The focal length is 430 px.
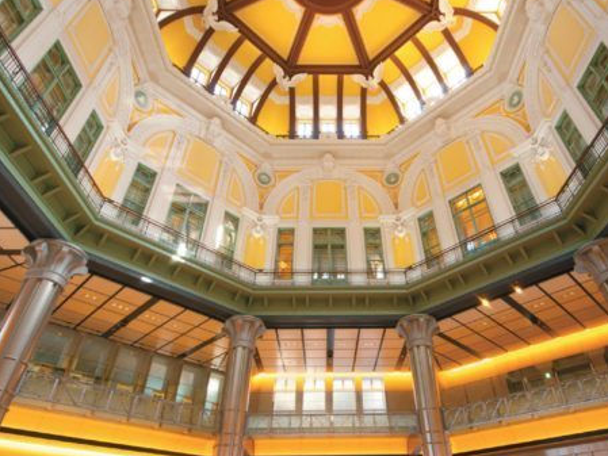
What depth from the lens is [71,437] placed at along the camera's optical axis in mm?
15374

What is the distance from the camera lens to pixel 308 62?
21.4 meters

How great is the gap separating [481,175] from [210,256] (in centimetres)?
1143

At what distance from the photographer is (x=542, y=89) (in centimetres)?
1550

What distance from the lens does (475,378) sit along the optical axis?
19852mm

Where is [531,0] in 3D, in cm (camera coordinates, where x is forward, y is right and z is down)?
(1525, 835, -833)

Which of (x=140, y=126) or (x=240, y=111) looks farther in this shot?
(x=240, y=111)

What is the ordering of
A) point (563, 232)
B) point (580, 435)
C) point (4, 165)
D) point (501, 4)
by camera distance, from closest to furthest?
1. point (4, 165)
2. point (563, 232)
3. point (580, 435)
4. point (501, 4)

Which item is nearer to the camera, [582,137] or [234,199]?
[582,137]

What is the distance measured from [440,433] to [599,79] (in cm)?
1200

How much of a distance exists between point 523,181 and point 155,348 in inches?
663

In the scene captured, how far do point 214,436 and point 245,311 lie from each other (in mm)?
4404

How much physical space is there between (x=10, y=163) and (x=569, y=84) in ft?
54.3

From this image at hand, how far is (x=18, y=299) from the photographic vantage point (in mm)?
10988

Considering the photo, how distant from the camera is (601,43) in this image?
40.7 ft

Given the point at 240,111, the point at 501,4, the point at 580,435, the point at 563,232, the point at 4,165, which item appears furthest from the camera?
the point at 240,111

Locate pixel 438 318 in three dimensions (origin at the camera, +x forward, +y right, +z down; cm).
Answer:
(1565, 503, 339)

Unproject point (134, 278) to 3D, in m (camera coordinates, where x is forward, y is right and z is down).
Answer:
(13.70, -5.33, 1.59)

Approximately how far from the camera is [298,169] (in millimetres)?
20694

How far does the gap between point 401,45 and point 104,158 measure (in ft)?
46.1

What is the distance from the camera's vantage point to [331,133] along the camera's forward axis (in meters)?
21.8

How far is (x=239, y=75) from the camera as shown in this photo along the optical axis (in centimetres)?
2107

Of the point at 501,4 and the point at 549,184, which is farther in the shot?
the point at 501,4
